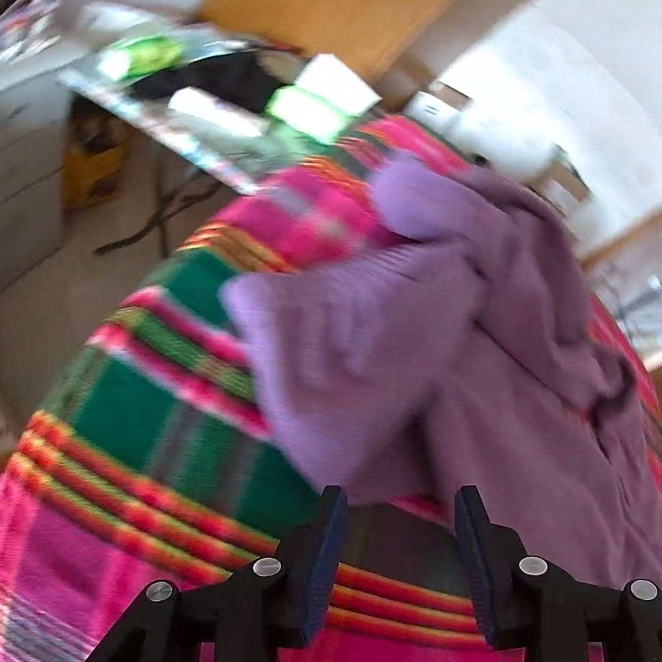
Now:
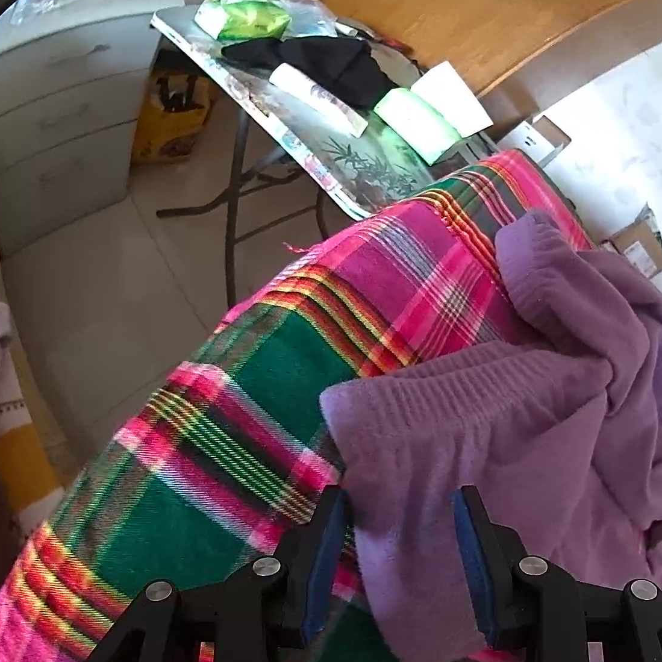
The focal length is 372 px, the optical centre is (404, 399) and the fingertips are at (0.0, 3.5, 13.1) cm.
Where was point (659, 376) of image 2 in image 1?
[547, 263]
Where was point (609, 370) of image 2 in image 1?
[469, 247]
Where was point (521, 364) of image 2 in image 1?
[389, 257]
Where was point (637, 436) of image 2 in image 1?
[525, 305]
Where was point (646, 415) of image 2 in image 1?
[525, 284]
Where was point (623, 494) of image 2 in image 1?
[537, 367]
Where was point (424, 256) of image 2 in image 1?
[308, 203]
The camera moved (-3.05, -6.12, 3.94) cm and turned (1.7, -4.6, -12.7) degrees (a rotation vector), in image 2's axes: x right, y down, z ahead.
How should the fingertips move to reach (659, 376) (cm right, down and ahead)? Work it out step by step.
Match in image 1: (547, 263)
Lens distortion: too large to triangulate
Depth by eye ≈ 22.7 cm
Right of the camera ≈ 18.8 cm
Down from the camera ≈ -1.7 cm
From the fingertips = (right, down, depth) - fingertips = (18.8, -1.7, 22.7) - (0.0, 3.5, 13.1) = (18.8, -5.2, 9.6) cm
Between the fingers? no
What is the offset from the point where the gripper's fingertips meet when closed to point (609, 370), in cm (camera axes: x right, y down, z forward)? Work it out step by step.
Match in image 1: (469, 247)
Lens distortion: too large to triangulate
Depth by eye ≈ 18.3 cm
Right of the camera ≈ 11.3 cm
Down from the camera ≈ -1.6 cm
From the fingertips = (right, down, depth) - fingertips = (11.3, -1.6, 18.3) - (0.0, 3.5, 13.1) = (11.3, -5.1, 5.2) cm
Between the fingers? no
